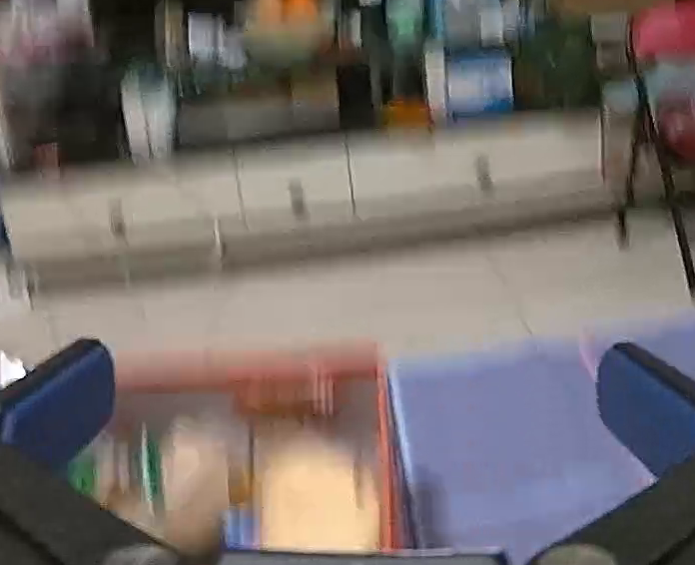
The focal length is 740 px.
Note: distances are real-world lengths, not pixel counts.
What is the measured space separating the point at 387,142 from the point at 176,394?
3.926ft

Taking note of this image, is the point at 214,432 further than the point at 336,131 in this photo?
No

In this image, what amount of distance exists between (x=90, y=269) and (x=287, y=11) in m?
0.743

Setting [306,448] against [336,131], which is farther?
[336,131]

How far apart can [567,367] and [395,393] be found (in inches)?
5.18

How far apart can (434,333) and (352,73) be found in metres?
0.656

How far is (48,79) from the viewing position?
1.630m

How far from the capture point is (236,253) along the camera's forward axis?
1652mm

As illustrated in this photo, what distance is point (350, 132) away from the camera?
1.583 metres

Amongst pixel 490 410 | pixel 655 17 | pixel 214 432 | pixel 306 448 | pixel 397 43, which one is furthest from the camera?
pixel 397 43

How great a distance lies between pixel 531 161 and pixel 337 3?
563 millimetres

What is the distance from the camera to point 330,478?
37.1cm

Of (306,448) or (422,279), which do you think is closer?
(306,448)

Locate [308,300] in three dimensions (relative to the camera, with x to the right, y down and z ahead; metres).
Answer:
(-0.080, 0.038, 1.533)

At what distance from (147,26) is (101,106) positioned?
0.232 meters

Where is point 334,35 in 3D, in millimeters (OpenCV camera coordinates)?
(-31, -551, 1607)

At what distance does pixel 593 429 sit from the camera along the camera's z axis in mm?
482

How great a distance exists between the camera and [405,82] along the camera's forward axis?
1645 mm

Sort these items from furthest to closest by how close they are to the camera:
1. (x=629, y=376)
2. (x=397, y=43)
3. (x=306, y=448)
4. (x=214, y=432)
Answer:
(x=397, y=43), (x=214, y=432), (x=306, y=448), (x=629, y=376)

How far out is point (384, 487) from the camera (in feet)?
1.060

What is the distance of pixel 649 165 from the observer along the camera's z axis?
1495 mm

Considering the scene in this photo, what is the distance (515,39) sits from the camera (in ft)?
5.108

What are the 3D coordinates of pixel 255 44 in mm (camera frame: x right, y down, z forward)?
(-207, -524, 1585)
